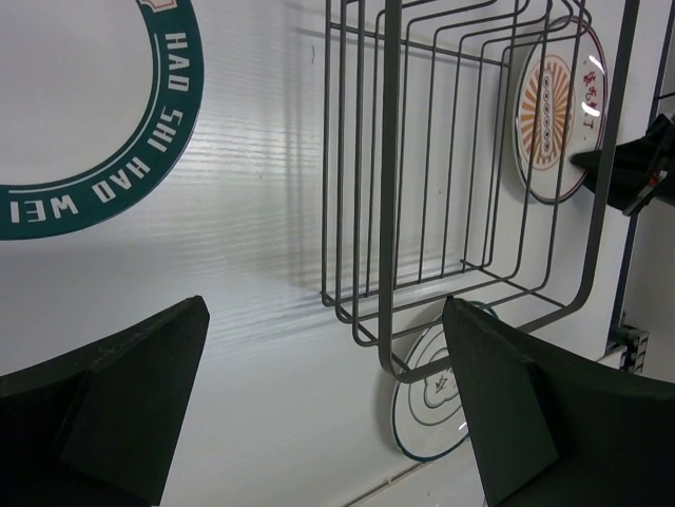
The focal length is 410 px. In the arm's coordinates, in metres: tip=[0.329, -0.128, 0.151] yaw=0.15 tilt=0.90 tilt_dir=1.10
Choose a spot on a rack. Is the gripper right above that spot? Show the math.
Rack: at (427, 222)
Going straight down, the gripper lands at: (196, 250)
Offset right in the image ≈ 0.214 m
Offset up in the image ≈ 0.005 m
Image right, in the arm's axes = (cos(yaw), sin(yaw)) = (cos(0.15), sin(0.15)) = (0.989, 0.149)
Image up, in the arm's axes = (-sin(yaw), cos(yaw)) = (-0.149, 0.989)
Move = offset right × image right + offset up × image up = 0.214 × (0.989, 0.149) + 0.005 × (-0.149, 0.989) = (0.211, 0.037) m
Target = tip + move = (0.329, -0.128) + (0.211, 0.037) = (0.540, -0.091) m
Distance to move = √(0.211² + 0.037²) = 0.214 m
Lined up (within 0.02 m)? 0.214 ≥ 0.02, so no
